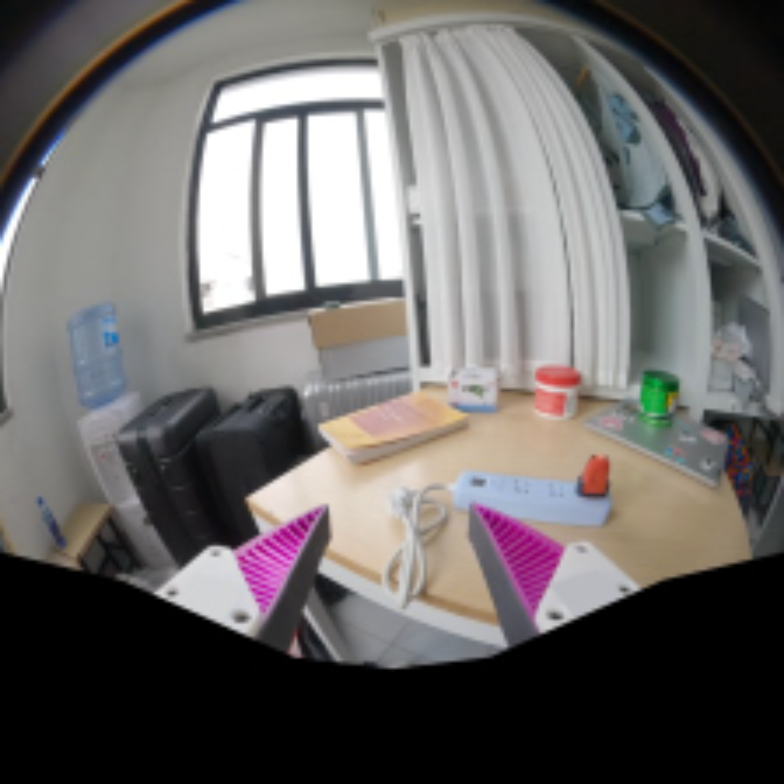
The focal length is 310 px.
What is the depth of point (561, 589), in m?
0.067
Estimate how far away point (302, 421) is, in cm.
109.1
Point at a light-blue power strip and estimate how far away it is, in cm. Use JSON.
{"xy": [516, 495], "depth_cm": 30.2}
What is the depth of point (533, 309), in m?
0.622
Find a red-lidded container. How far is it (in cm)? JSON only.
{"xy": [558, 393], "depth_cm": 51.8}
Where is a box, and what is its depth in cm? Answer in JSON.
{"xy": [362, 337], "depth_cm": 101.8}
